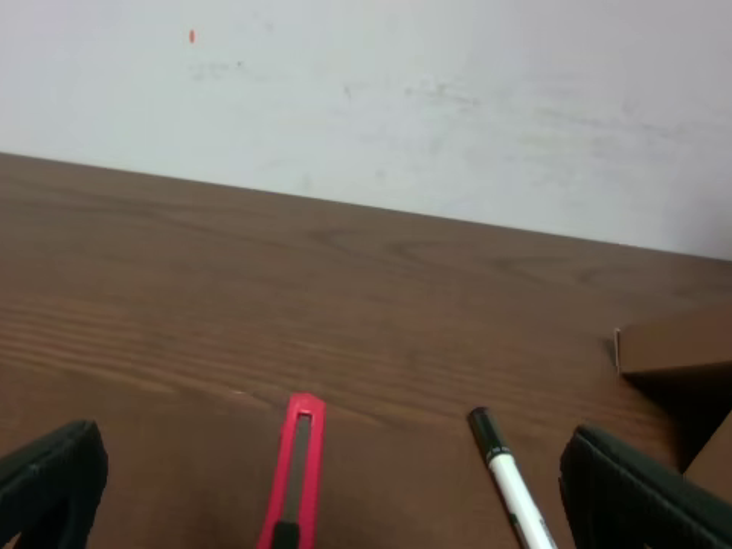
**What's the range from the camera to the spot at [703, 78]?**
About 55.0 centimetres.

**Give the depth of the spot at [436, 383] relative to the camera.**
It's about 36.8 centimetres away.

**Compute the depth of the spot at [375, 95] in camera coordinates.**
The depth is 56.4 centimetres.

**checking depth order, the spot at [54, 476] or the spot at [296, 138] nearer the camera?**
That's the spot at [54, 476].

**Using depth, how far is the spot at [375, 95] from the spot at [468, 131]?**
Estimated: 11.5 centimetres.

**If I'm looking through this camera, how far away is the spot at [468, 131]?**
Looks like 58.2 centimetres.

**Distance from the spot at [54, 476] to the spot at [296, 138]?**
Looks like 54.9 centimetres.

